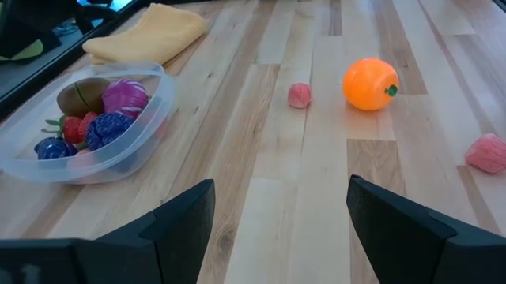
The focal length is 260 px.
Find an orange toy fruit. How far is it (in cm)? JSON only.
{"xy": [371, 78], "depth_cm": 25.9}
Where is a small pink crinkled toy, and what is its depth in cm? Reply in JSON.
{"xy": [485, 155], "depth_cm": 20.9}
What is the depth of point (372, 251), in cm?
8.6
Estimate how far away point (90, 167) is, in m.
0.230
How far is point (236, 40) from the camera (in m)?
0.461
